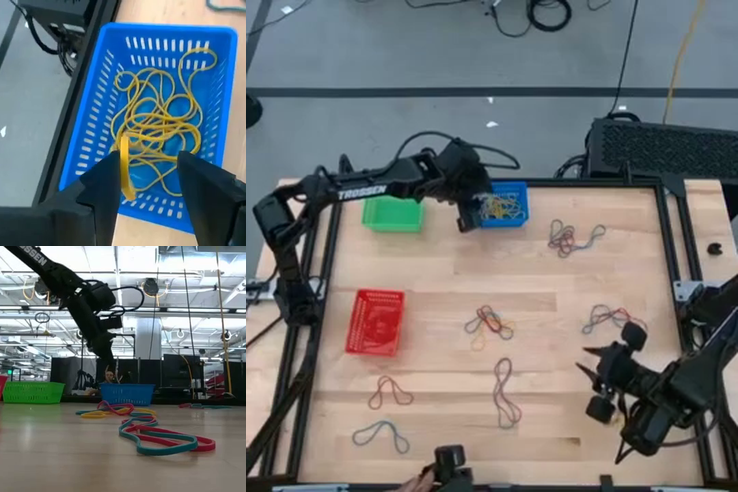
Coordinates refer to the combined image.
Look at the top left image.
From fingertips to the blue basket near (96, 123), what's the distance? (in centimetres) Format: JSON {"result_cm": 10.0}
